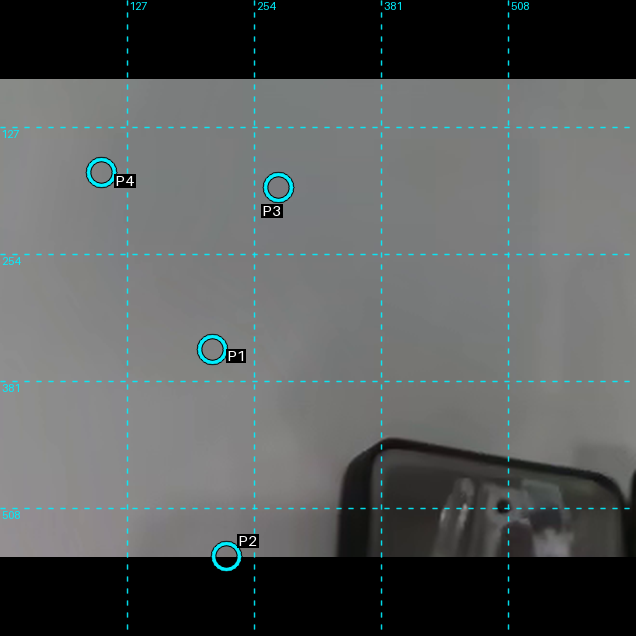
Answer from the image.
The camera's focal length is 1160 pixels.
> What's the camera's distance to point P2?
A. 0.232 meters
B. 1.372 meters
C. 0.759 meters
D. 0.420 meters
A
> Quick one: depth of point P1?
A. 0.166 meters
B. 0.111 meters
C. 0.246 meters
C
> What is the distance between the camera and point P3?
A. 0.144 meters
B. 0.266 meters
B
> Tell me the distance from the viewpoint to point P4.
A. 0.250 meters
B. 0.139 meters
A
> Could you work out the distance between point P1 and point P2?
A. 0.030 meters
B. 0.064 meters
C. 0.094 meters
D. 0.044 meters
D
